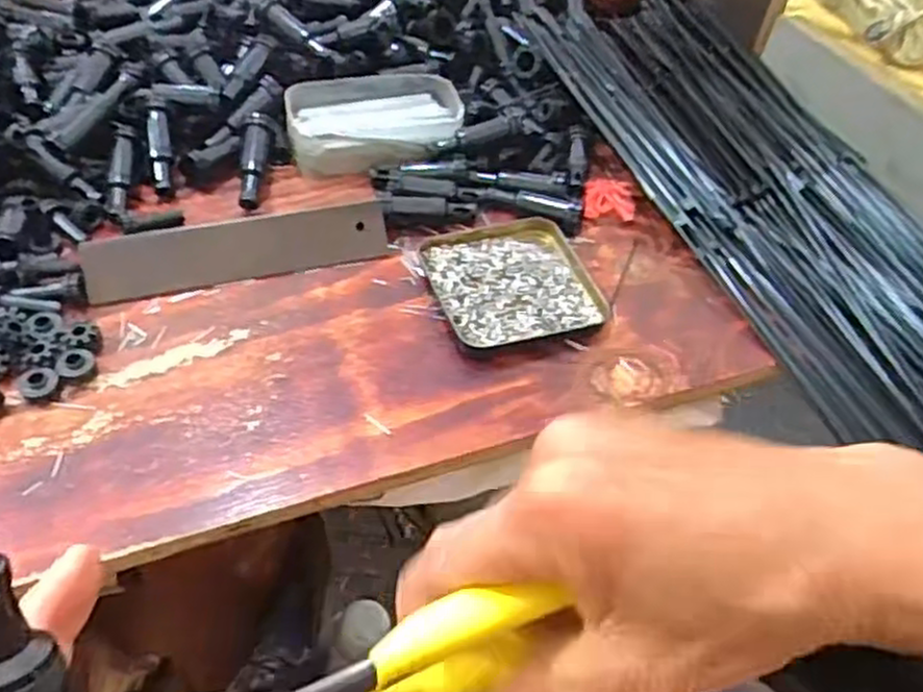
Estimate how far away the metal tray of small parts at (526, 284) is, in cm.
48.5
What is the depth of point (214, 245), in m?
0.467
